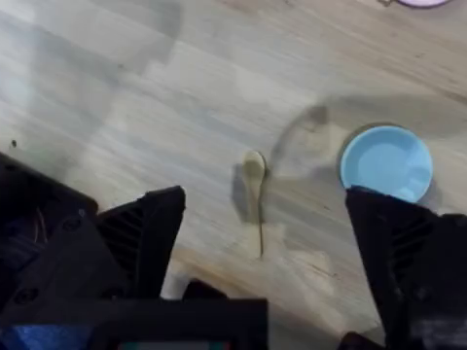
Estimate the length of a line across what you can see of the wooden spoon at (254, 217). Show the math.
Physical size ≈ 11.1 cm
Opposite edges: (254, 151), (254, 257)
Size in pixels = 257 − 151 = 106 px
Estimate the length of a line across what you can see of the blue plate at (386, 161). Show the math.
Physical size ≈ 7.8 cm
Opposite edges: (343, 151), (432, 170)
Size in pixels = √((432 − 343)² + (170 − 151)²) = 91 px
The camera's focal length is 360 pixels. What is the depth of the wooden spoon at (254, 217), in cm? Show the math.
Depth = focal length × physical size / size in pixels = 360 × 11.1 / 106 = 37.7 cm
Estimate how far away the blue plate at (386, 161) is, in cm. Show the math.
Depth = focal length × physical size / size in pixels = 360 × 7.8 / 91 = 30.9 cm
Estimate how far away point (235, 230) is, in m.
0.371
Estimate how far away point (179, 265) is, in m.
0.390
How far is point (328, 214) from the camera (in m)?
0.349
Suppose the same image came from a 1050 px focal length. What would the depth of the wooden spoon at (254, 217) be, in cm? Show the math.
Depth = focal length × physical size / size in pixels = 1050 × 11.1 / 106 = 110.0 cm
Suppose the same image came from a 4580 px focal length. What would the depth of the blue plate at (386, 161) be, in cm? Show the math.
Depth = focal length × physical size / size in pixels = 4580 × 7.8 / 91 = 392.6 cm
